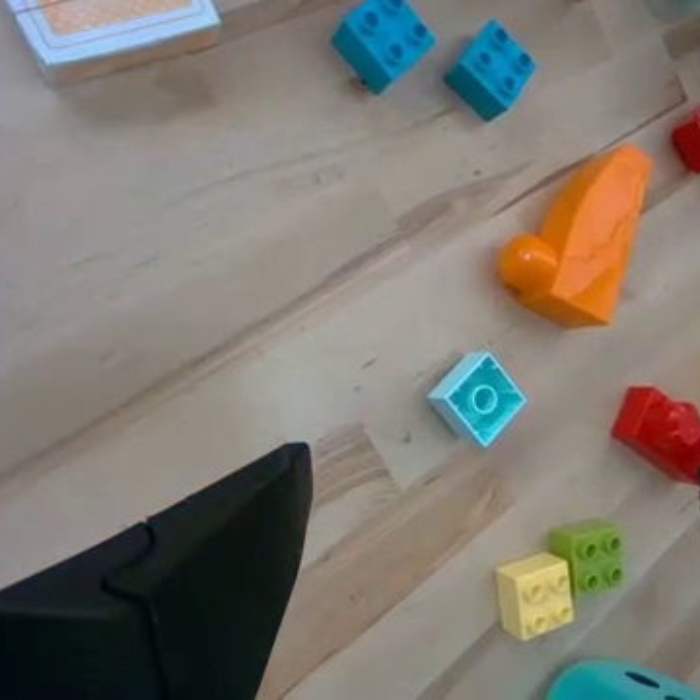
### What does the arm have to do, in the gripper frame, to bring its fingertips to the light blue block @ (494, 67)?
0.012 m to the right, 0.083 m up and 0.234 m forward

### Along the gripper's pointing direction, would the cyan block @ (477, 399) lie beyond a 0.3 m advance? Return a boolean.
false

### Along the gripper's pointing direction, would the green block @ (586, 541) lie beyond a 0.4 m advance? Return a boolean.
false

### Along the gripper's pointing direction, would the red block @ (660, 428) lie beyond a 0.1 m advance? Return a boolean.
true

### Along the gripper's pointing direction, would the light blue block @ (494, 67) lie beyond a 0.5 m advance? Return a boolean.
false

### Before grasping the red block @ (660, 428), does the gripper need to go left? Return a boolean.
false

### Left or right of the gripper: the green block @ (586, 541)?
right

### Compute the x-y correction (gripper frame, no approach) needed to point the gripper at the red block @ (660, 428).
0.103 m to the right and 0.096 m down

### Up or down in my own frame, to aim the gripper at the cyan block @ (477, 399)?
down

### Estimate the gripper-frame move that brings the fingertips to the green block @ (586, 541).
0.060 m to the right, 0.142 m down and 0.172 m forward

